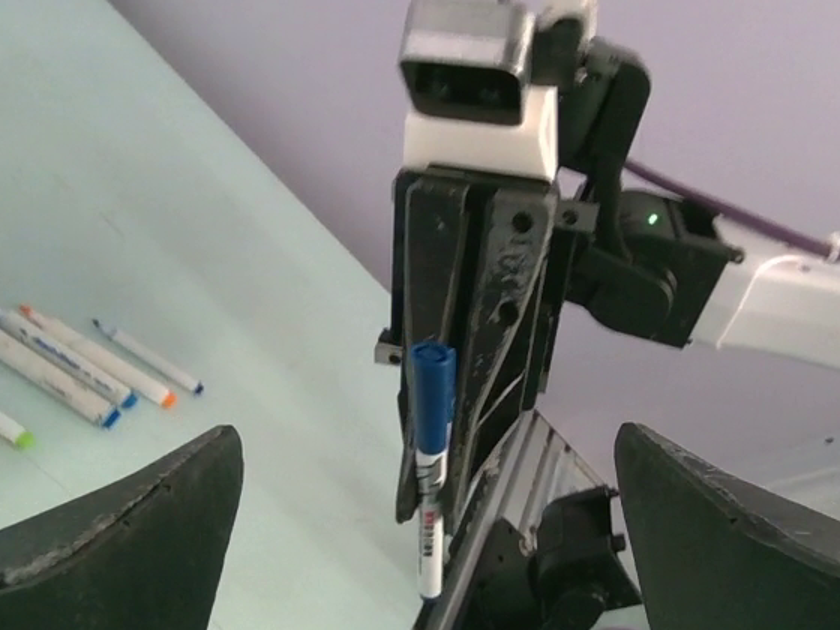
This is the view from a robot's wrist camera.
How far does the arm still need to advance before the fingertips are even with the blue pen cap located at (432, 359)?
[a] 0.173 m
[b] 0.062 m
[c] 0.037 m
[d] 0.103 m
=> c
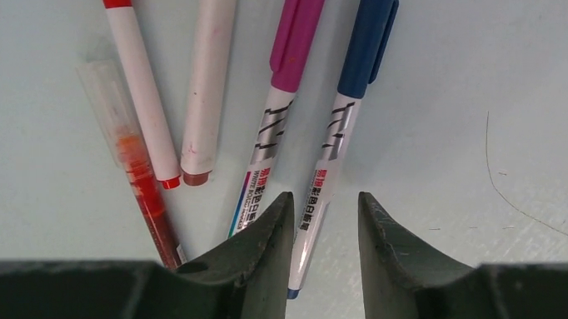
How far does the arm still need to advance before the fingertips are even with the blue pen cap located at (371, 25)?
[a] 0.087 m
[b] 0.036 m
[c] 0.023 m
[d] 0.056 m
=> b
